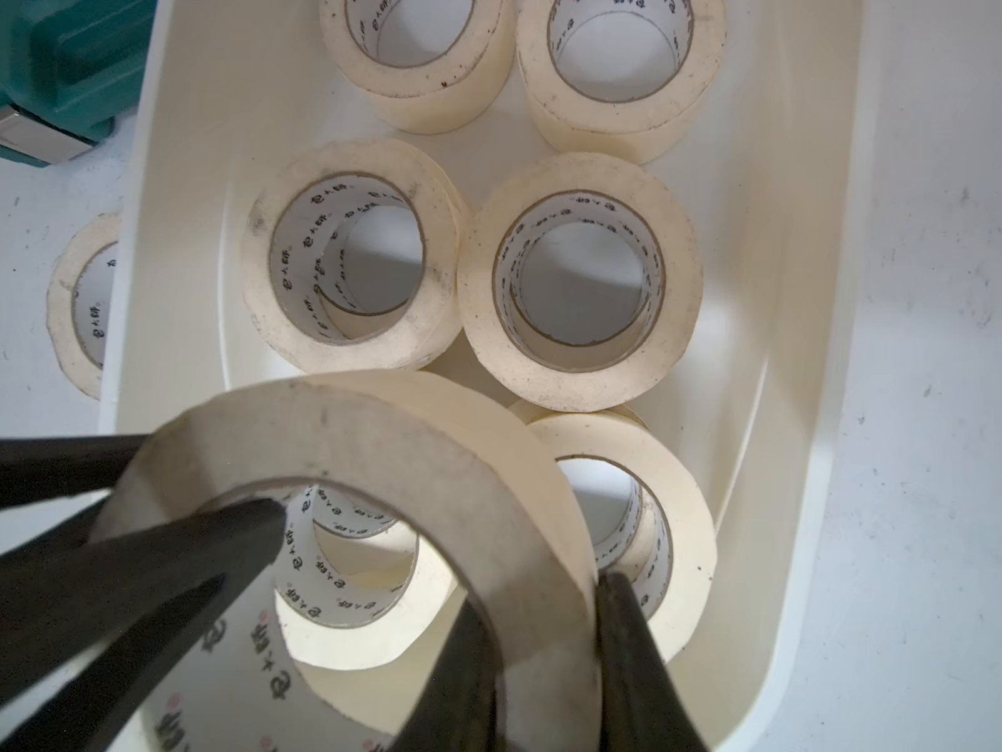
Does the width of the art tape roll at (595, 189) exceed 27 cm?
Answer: no
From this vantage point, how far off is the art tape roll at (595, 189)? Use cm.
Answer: 20.1 cm
